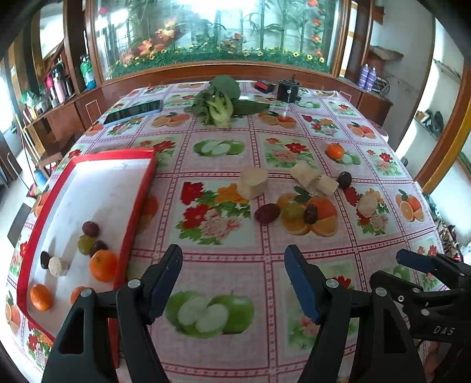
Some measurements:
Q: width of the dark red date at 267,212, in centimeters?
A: 2.2 cm
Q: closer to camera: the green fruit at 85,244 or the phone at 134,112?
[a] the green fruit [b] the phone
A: a
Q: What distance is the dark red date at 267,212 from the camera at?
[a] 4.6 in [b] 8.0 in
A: b
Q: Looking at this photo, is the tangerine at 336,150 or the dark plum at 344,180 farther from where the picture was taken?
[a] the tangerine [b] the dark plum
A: a
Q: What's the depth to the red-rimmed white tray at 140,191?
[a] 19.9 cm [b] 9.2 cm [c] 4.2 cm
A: a
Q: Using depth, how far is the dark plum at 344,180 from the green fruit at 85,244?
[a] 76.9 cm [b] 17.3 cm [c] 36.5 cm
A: c
